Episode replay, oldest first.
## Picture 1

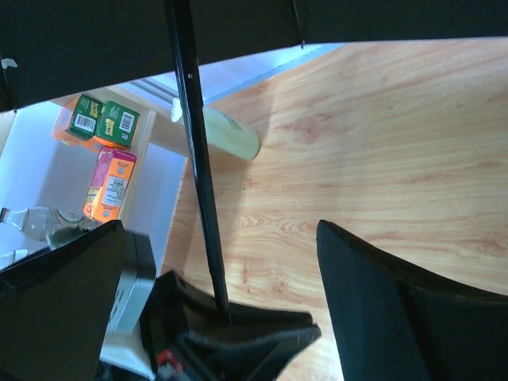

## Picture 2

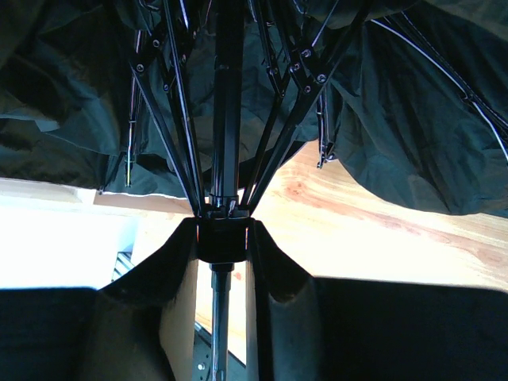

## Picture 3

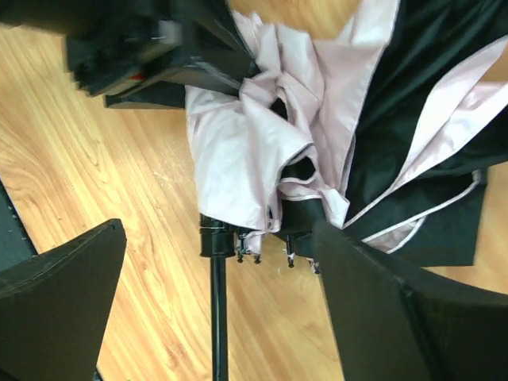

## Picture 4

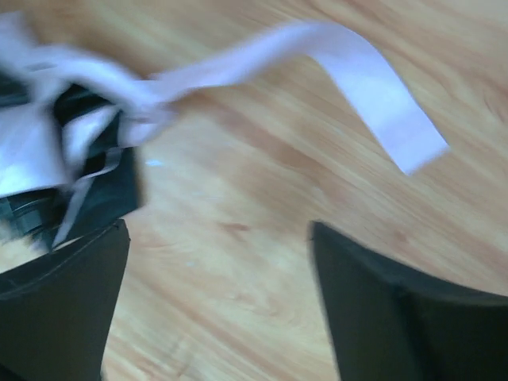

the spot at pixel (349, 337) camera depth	10.9 cm
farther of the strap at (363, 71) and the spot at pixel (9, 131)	the strap at (363, 71)
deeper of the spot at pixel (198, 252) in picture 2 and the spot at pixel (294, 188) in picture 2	the spot at pixel (294, 188) in picture 2
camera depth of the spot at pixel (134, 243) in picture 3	25.3 cm
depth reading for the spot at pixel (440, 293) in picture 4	7.5 cm
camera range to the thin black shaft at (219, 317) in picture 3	18.8 cm
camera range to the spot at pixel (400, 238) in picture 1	44.5 cm
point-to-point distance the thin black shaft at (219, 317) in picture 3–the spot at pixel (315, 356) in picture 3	9.5 cm
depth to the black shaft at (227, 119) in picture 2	11.8 cm
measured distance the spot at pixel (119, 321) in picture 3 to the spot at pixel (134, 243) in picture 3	6.1 cm
